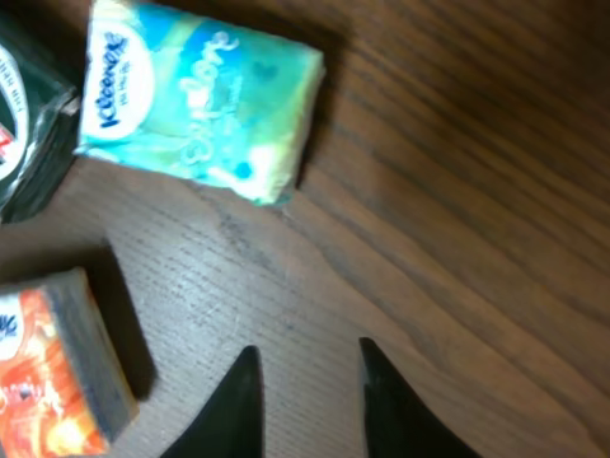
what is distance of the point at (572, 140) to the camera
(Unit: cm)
15.0

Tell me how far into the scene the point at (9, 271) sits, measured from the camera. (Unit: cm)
18.1

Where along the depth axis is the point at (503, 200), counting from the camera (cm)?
15.7

